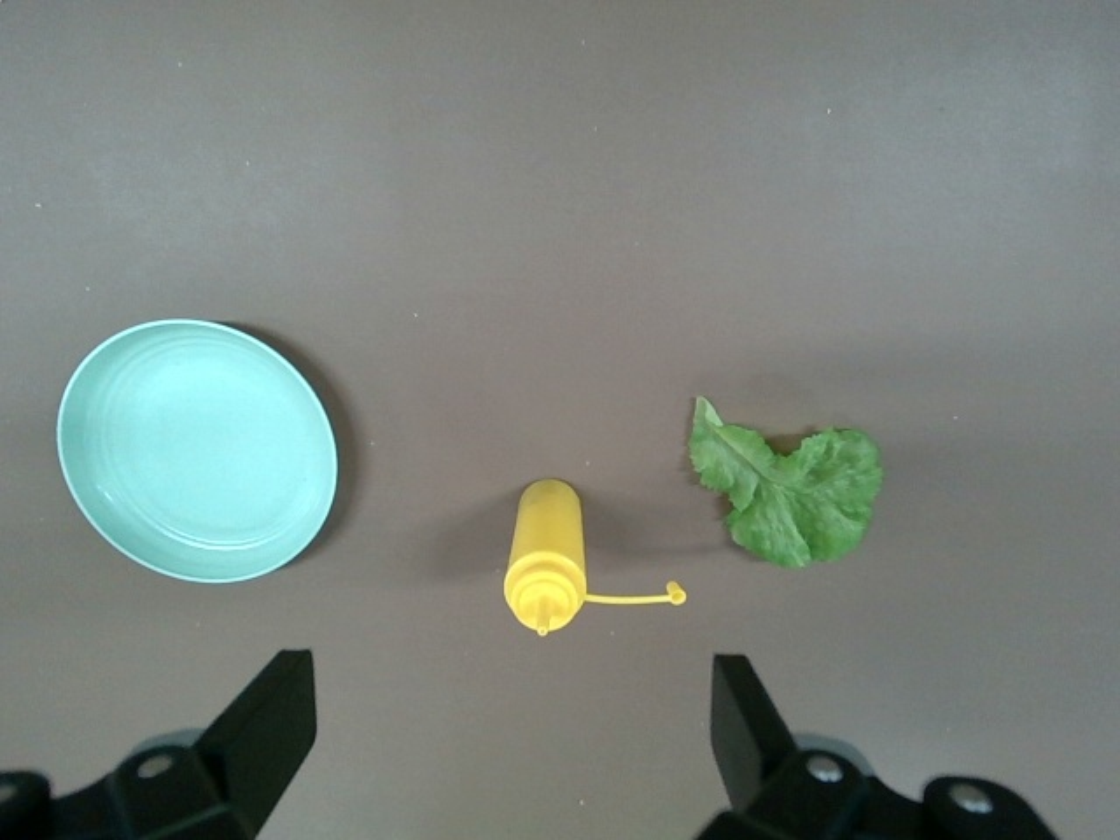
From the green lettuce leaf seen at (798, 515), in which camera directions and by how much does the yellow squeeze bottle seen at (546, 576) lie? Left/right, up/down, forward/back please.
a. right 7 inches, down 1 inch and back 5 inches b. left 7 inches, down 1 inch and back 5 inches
b
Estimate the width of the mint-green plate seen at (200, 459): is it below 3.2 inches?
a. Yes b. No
b
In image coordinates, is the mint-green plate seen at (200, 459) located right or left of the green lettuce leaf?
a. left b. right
a
